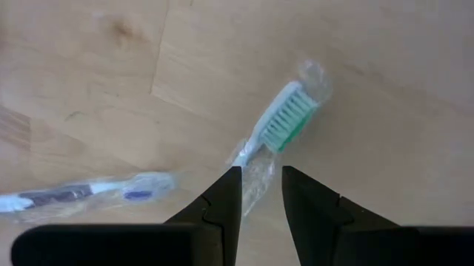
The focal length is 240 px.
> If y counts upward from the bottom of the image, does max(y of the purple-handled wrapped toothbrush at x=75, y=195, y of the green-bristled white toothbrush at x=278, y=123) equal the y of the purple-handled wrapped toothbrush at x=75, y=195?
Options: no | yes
no
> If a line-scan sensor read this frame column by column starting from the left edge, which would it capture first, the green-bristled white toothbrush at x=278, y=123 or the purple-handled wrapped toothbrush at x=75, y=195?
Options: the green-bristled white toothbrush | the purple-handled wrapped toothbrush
the purple-handled wrapped toothbrush
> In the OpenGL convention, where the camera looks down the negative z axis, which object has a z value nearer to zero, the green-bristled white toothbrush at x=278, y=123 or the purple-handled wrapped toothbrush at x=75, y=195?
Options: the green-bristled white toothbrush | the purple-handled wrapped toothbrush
the green-bristled white toothbrush
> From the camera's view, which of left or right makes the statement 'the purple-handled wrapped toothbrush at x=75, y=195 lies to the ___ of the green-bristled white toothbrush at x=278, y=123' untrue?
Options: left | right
right
